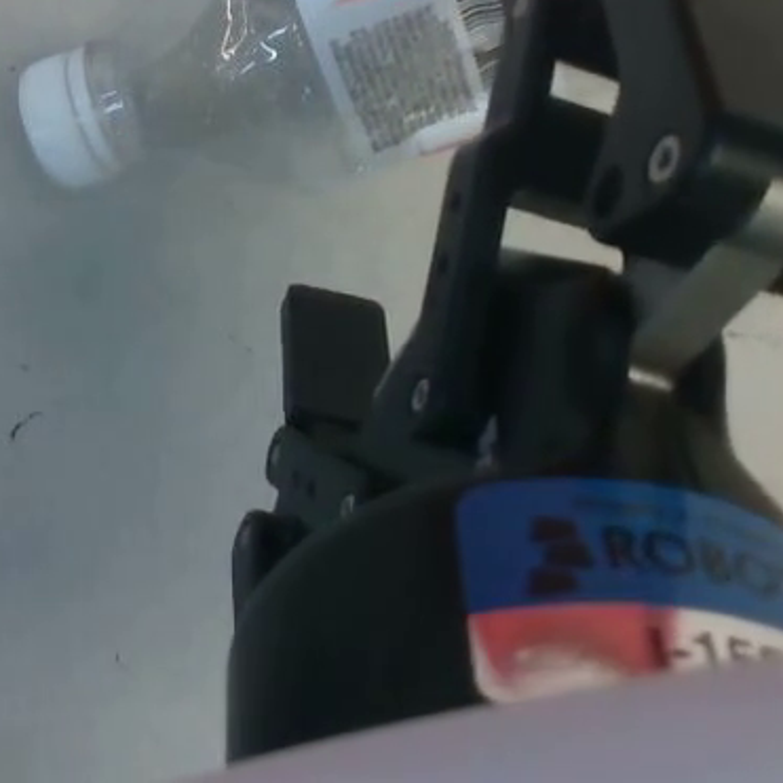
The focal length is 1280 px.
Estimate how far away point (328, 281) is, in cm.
37.9
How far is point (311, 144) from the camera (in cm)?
28.6
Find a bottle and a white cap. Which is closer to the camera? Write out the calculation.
Bottle: at (317, 43), depth ≈ 26.7 cm
White cap: at (60, 117), depth ≈ 29.7 cm
Depths: 26.7 < 29.7
Answer: bottle
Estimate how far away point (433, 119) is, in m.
0.28
